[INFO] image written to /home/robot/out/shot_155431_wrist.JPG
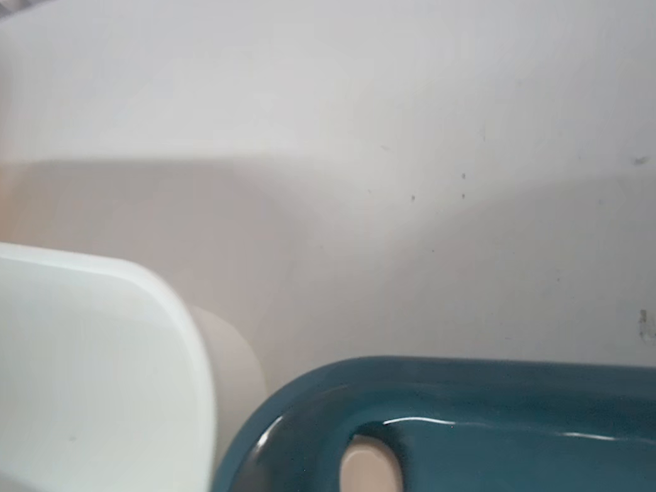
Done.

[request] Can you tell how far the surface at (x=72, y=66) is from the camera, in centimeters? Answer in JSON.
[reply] {"value_cm": 25.2}
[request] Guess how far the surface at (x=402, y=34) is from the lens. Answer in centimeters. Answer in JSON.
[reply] {"value_cm": 20.1}
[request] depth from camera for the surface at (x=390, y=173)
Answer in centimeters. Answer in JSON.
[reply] {"value_cm": 18.5}
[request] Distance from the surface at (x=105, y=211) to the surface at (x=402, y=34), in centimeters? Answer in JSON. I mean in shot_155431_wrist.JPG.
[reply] {"value_cm": 16.3}
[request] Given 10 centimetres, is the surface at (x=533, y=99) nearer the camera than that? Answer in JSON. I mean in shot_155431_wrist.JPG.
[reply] {"value": false}
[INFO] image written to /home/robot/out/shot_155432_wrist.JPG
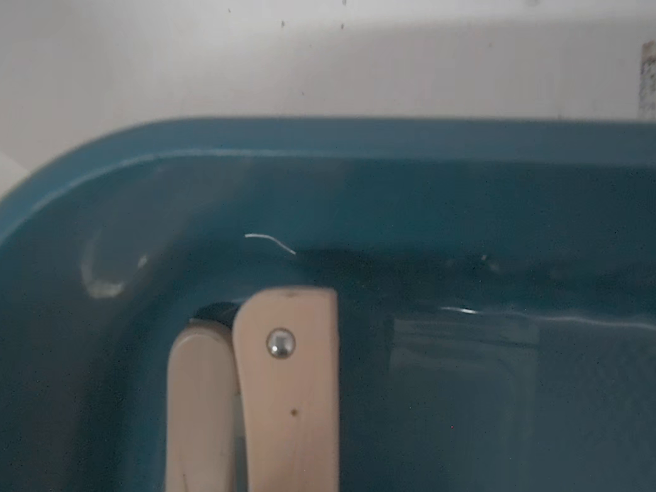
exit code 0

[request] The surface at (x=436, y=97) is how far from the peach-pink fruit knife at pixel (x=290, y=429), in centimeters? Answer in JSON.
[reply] {"value_cm": 10.0}
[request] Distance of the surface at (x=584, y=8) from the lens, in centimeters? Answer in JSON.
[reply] {"value_cm": 14.4}
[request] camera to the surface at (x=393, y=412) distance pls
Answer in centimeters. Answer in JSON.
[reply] {"value_cm": 11.7}
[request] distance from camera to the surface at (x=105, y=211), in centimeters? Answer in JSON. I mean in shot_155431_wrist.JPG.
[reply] {"value_cm": 21.5}
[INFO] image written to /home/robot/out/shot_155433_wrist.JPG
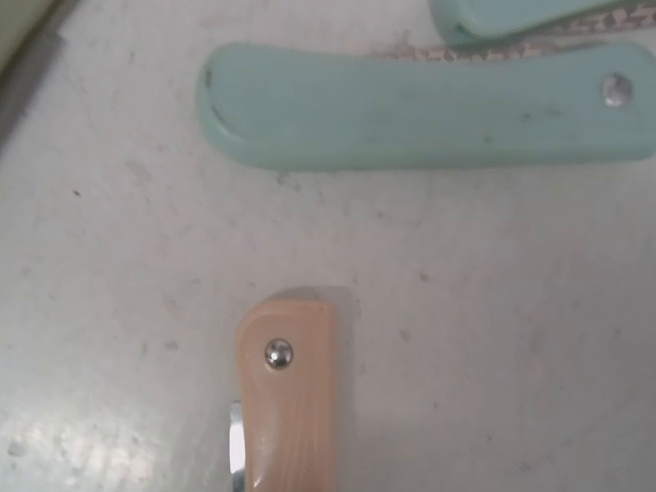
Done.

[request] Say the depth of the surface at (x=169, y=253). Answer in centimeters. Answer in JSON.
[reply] {"value_cm": 9.0}
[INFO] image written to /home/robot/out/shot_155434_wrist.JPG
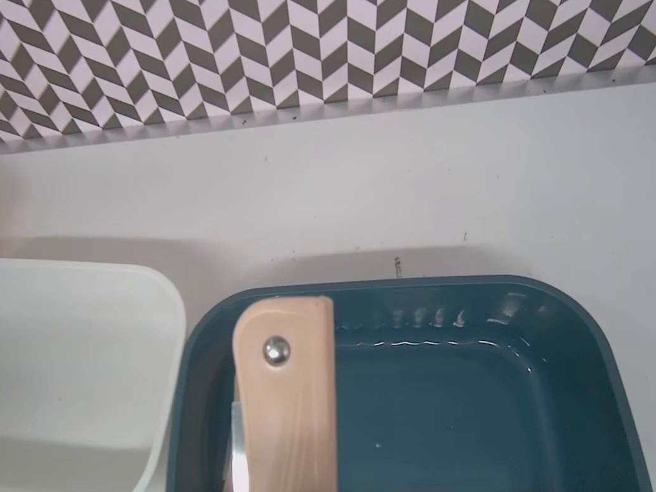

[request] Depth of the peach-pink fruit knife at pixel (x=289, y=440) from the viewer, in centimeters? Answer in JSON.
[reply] {"value_cm": 8.1}
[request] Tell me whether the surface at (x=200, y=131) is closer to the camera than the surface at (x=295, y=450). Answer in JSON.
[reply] {"value": false}
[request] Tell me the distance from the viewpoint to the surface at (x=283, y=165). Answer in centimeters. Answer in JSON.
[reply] {"value_cm": 40.5}
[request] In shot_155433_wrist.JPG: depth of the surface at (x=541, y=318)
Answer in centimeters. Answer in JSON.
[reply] {"value_cm": 10.8}
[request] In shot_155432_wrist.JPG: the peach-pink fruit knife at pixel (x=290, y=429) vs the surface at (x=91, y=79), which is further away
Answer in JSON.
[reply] {"value": "surface at (x=91, y=79)"}
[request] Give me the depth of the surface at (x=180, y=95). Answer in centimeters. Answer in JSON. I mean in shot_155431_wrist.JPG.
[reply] {"value_cm": 22.4}
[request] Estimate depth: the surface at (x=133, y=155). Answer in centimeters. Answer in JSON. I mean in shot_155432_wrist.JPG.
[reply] {"value_cm": 6.1}
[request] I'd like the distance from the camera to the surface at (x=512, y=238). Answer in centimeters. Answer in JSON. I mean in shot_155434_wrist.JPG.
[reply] {"value_cm": 37.0}
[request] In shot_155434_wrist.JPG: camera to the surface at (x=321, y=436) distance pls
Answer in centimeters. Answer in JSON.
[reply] {"value_cm": 8.2}
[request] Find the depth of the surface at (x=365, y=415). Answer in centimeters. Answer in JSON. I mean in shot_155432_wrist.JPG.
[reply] {"value_cm": 11.7}
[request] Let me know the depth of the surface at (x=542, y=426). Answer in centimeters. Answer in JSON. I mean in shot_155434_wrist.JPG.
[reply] {"value_cm": 28.4}
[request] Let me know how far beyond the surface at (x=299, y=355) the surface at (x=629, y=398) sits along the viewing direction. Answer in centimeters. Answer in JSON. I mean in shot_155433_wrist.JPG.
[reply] {"value_cm": 2.8}
